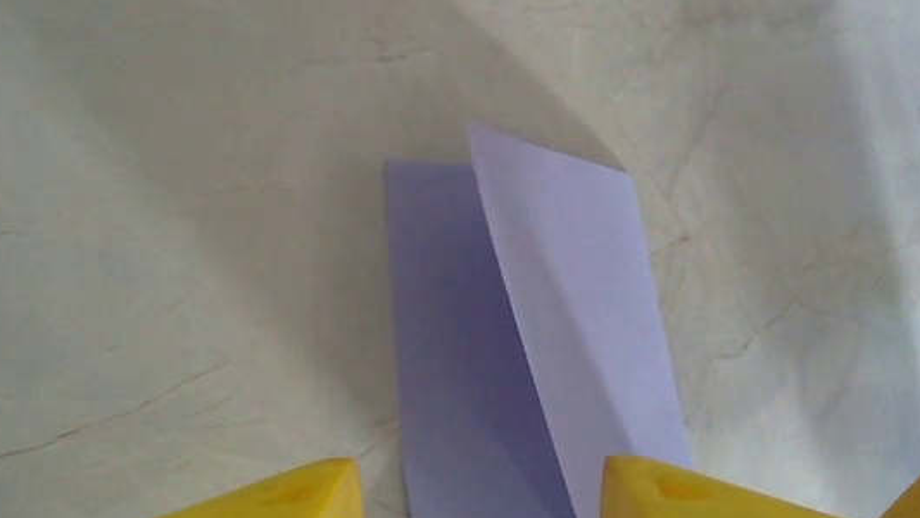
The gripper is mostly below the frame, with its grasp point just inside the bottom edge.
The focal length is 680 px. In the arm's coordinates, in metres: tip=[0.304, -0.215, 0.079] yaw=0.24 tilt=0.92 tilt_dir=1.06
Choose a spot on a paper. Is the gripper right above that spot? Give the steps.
Paper: pixel (520, 339)
Spot straight below the gripper: (286, 450)
Error right in the picture ≈ 0.064 m
Error up in the picture ≈ 0.022 m
Picture right, in the arm's axes = (cos(yaw), sin(yaw)) = (cos(0.24), sin(0.24)) = (0.971, 0.238)
Picture up, in the arm's axes = (-sin(yaw), cos(yaw)) = (-0.238, 0.971)
Move = error right · picture right + error up · picture up = 0.064 · (0.971, 0.238) + 0.022 · (-0.238, 0.971) = (0.057, 0.037) m
Target = tip + move = (0.304, -0.215) + (0.057, 0.037) = (0.361, -0.178) m
Length of the move = √(0.057² + 0.037²) = 0.068 m
Lined up (within 0.02 m)? 0.068 ≥ 0.02, so no
